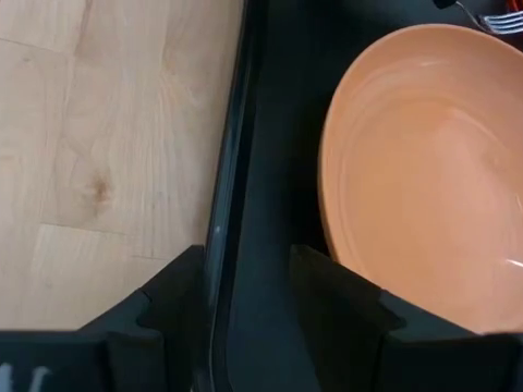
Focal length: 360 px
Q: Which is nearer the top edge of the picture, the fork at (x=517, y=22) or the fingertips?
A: the fork at (x=517, y=22)
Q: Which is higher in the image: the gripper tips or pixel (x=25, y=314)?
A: the gripper tips
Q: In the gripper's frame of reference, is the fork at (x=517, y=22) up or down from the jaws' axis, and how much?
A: up 9cm
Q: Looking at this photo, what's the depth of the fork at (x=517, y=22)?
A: 31cm
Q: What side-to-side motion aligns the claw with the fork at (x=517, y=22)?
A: right 26cm
